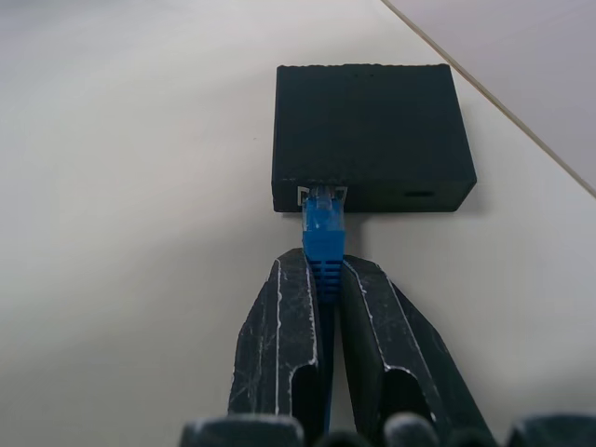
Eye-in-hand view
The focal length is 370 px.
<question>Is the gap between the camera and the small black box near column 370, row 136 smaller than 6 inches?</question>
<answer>yes</answer>
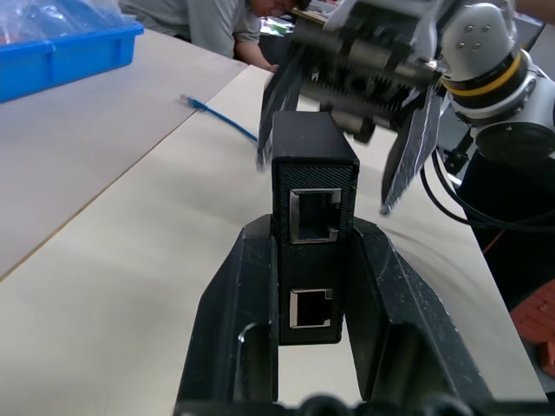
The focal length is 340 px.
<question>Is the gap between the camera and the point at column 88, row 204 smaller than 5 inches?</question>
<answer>no</answer>
